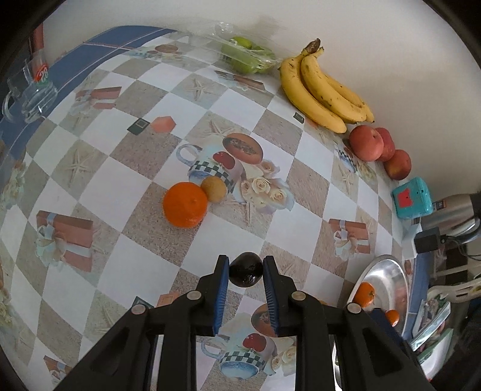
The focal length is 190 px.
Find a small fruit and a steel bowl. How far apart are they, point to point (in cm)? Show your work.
Small fruit: pixel (184, 202), depth ≈ 14.5 cm
Steel bowl: pixel (384, 273), depth ≈ 23.5 cm
Gap in the image plane ≈ 31.1 cm
Depth gap = 23.5 − 14.5 = 9.0 cm
Distance = √(gap in the image plane² + depth gap²) = √(31.1² + 9.0²) = 32.4 cm
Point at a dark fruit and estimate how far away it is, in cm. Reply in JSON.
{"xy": [246, 268], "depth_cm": 11.9}
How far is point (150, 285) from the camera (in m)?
0.14
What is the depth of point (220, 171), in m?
0.20
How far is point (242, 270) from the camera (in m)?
0.12
